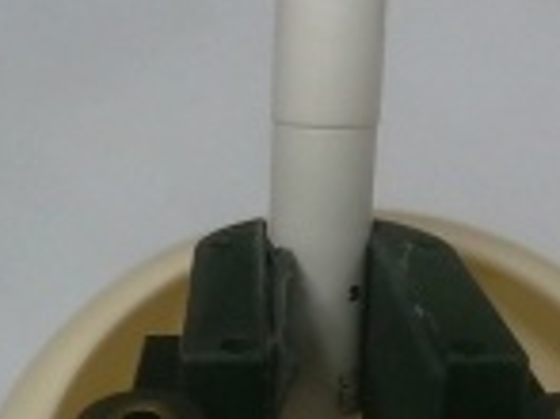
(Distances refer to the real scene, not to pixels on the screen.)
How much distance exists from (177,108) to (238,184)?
0.044 meters

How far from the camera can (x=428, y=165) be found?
10.55 inches

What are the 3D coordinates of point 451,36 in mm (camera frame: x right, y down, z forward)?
(62, -63, 311)

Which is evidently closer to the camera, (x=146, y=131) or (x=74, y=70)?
(x=146, y=131)

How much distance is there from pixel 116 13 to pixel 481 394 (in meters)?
0.289

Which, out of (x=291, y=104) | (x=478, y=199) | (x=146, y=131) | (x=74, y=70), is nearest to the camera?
(x=291, y=104)

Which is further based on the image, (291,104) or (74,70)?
(74,70)

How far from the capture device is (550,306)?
0.378ft

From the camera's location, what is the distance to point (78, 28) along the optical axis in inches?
12.82

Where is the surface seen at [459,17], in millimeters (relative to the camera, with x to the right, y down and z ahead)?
(66, -72, 318)

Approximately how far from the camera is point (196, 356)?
0.072m

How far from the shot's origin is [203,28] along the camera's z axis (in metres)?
0.321

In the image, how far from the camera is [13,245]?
0.252 m

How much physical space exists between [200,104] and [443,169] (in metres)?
0.087

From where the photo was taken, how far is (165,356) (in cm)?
9.0

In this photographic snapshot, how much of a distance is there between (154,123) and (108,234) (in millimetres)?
50

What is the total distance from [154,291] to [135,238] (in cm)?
13.9

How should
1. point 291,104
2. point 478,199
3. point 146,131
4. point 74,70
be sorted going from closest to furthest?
point 291,104, point 478,199, point 146,131, point 74,70

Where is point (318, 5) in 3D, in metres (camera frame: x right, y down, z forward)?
(0.003, -0.019, 0.077)

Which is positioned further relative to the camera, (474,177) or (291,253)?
(474,177)

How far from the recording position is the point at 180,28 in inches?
12.68

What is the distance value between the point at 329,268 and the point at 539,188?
188 mm

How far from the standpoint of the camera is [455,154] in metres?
0.271
